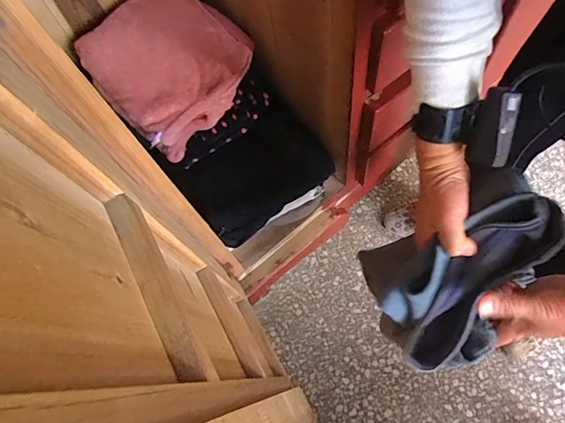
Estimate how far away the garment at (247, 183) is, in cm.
84.5
